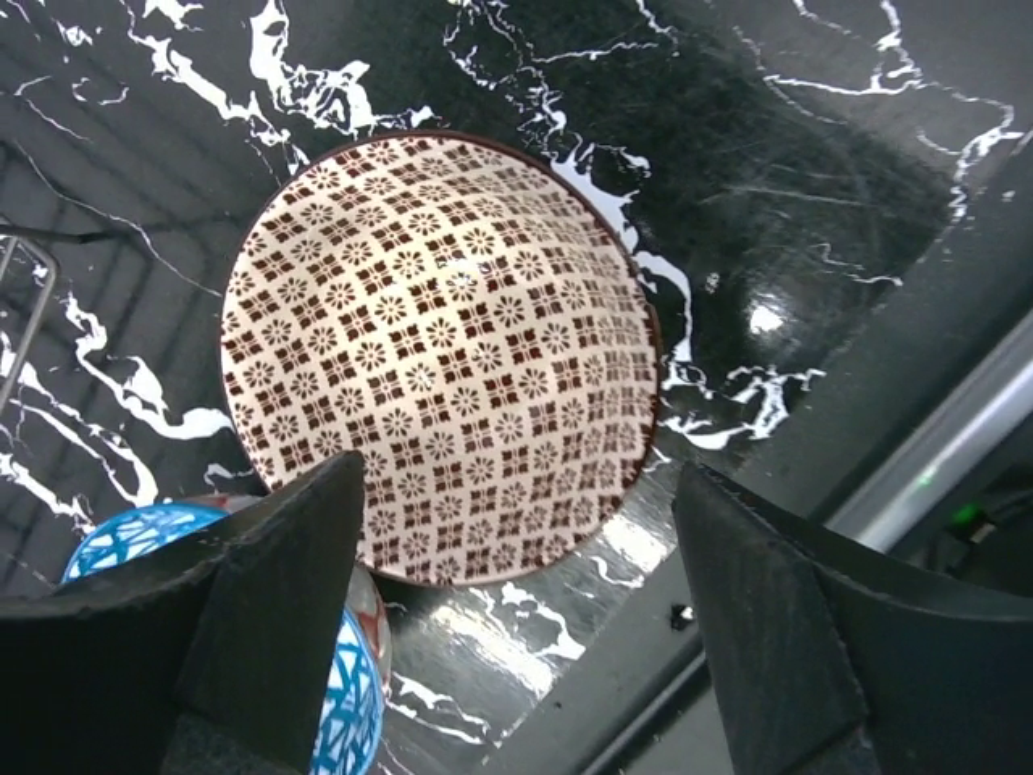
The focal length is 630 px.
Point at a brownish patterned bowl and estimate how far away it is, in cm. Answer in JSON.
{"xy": [436, 314], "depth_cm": 20.5}
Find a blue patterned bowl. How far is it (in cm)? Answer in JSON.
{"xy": [138, 532], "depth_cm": 18.8}
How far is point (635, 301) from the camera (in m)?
0.14
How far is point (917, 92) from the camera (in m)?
0.17
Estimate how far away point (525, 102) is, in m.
0.19
